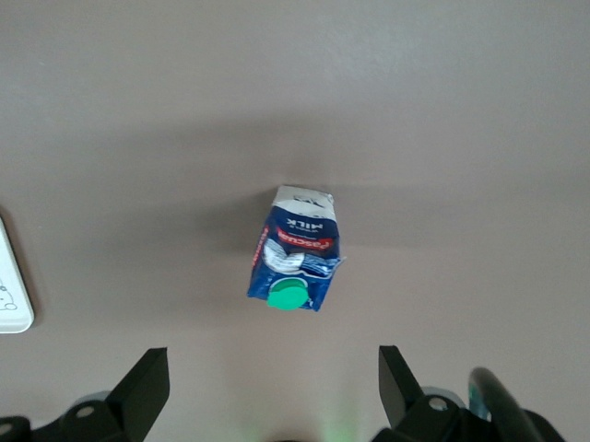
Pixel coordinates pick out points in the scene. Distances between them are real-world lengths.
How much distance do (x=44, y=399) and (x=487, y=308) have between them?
778 millimetres

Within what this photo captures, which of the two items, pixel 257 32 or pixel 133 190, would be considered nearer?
pixel 257 32

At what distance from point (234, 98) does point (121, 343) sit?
1.447 ft

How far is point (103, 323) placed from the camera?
1.888 feet

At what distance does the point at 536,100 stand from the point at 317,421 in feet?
1.99

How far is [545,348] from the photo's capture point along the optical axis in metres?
0.56

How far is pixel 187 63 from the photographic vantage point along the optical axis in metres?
0.43

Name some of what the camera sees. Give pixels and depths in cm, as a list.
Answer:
- milk [295, 261]: 29.9 cm
- tray [11, 295]: 54.6 cm

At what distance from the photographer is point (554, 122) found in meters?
0.44

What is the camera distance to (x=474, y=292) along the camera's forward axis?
20.93 inches

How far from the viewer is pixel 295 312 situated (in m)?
0.56

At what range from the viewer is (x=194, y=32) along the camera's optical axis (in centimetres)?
41.8

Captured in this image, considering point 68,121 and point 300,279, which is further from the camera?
point 68,121

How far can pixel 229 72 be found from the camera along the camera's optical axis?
0.43 meters

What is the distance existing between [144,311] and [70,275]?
12.3 cm

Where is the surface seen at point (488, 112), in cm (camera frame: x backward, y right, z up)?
(-43.9, 23.7, 13.6)

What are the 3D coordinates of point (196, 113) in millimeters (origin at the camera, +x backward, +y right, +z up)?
(-451, -128, 138)

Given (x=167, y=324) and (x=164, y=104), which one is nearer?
(x=164, y=104)
